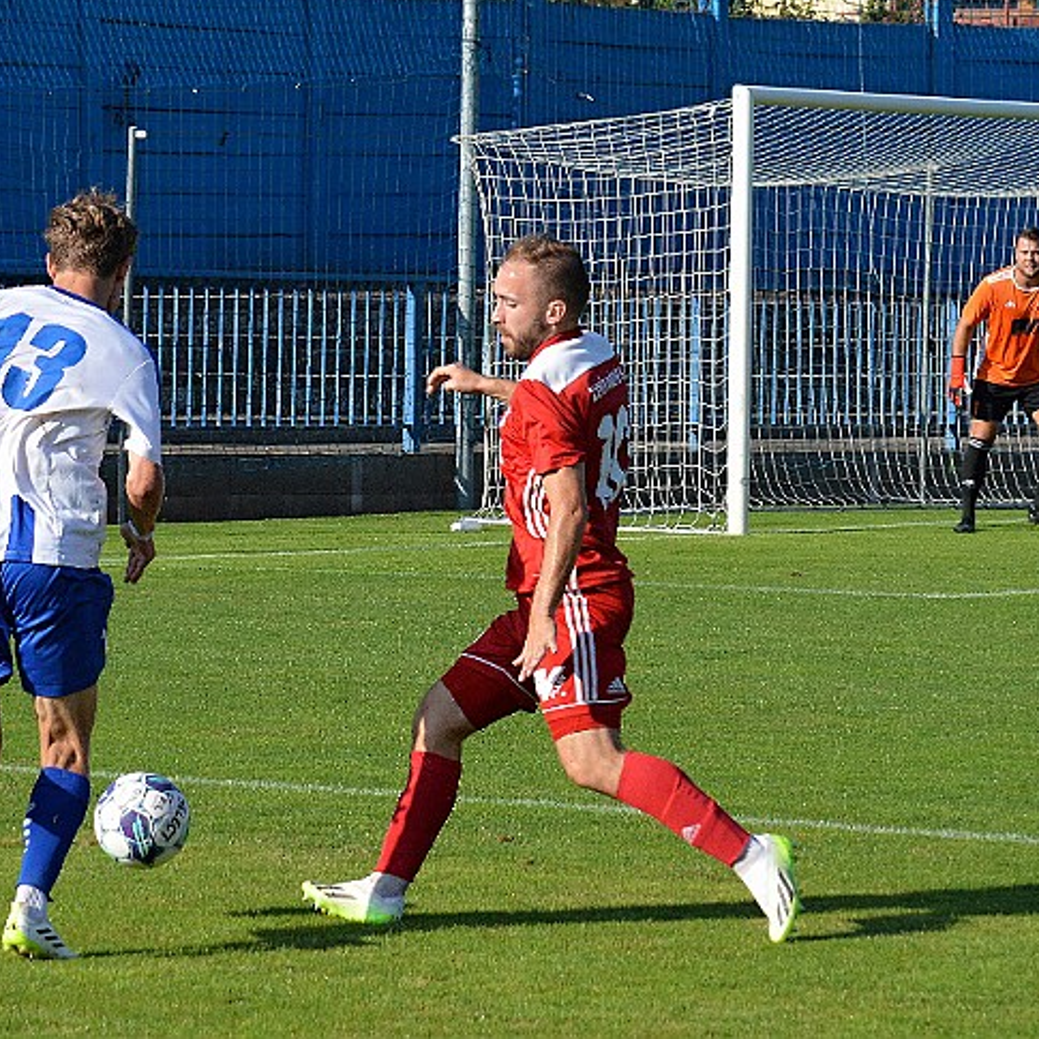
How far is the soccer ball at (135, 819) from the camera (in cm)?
1359.4
